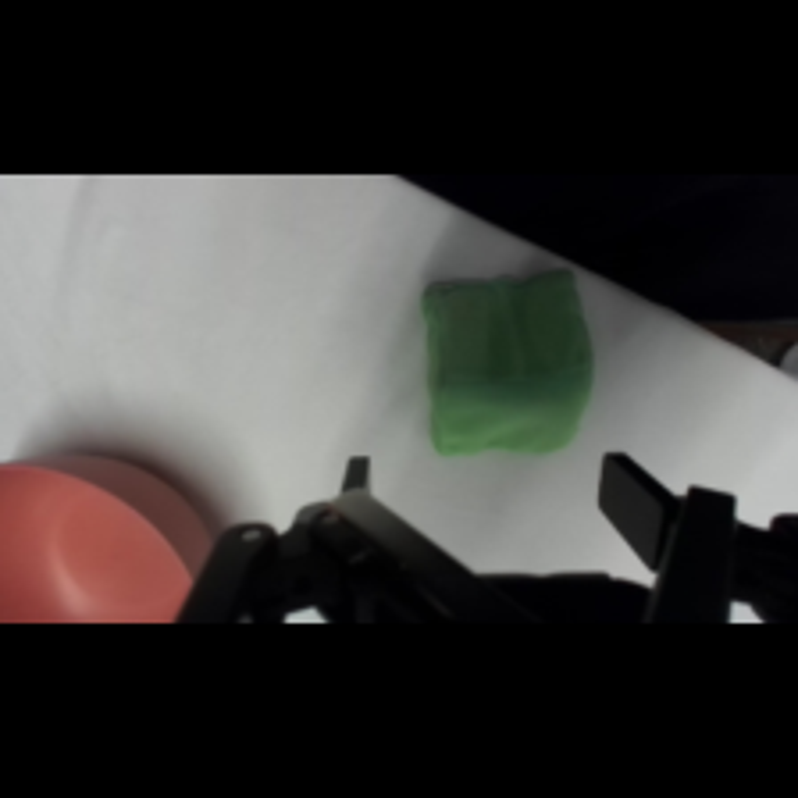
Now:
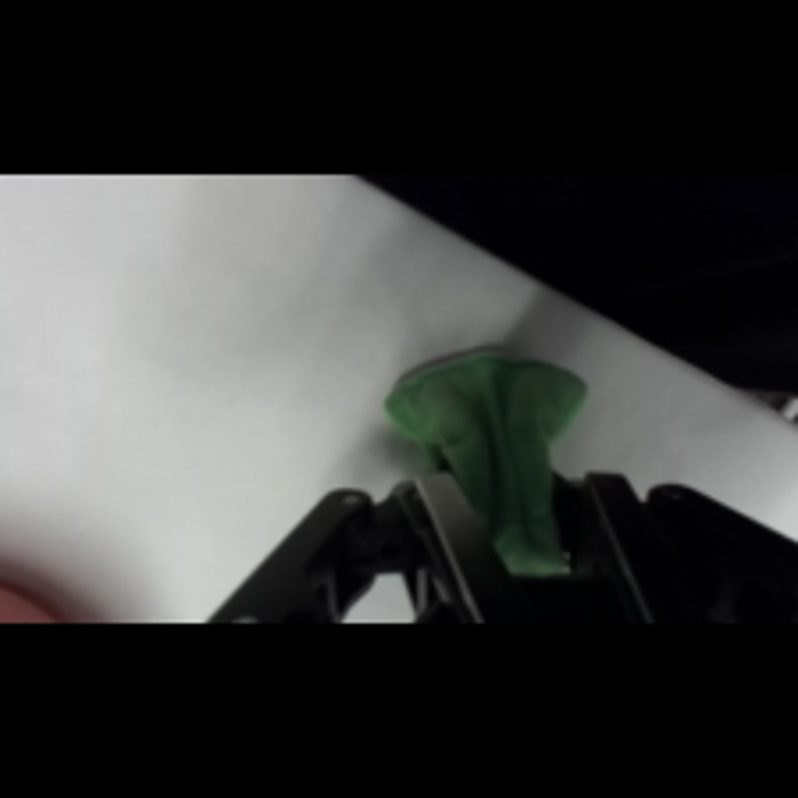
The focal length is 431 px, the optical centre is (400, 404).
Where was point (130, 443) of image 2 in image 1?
[223, 362]
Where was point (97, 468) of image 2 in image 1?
[202, 381]
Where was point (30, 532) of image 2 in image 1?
[158, 429]
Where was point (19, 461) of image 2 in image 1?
[149, 379]
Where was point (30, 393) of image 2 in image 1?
[154, 330]
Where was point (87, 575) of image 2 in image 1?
[197, 458]
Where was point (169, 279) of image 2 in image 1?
[245, 244]
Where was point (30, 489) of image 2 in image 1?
[156, 399]
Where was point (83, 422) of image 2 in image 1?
[191, 349]
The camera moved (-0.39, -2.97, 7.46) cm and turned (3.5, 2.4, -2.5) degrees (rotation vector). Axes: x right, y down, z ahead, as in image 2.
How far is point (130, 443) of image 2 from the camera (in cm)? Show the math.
Same point in image 1: (223, 362)
Lens distortion: small
Without the rotation = (223, 362) rotated by (-3.5, -2.4, 2.5) degrees = (204, 380)
Disparity in x = 204 - 130 = 74 px
Pixels from centre = 204 - 400 = -196 px
Depth = (focal length * move right - pixels from centre * move ahead) / disparity = (431 * (-0.39) - (-196) * 7.46) / 74 = (-168.09 - (-1462.16)) / 74 = 1294.07 / 74 = 17.5 cm
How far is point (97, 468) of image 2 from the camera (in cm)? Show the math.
Same point in image 1: (202, 381)
Lens distortion: small
Without the rotation = (202, 381) rotated by (-3.5, -2.4, 2.5) degrees = (181, 398)
Disparity in x = 181 - 97 = 84 px
Pixels from centre = 181 - 400 = -219 px
Depth = (focal length * move right - pixels from centre * move ahead) / disparity = (431 * (-0.39) - (-219) * 7.46) / 84 = (-168.09 - (-1633.74)) / 84 = 1465.65 / 84 = 17.4 cm
